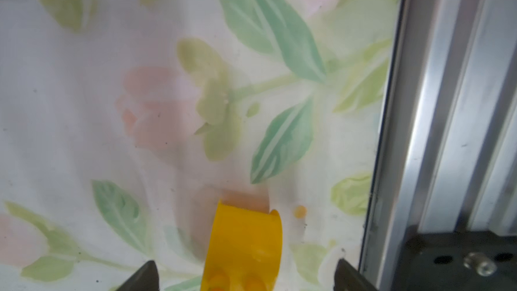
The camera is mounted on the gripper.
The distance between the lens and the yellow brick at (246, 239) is 4 inches.
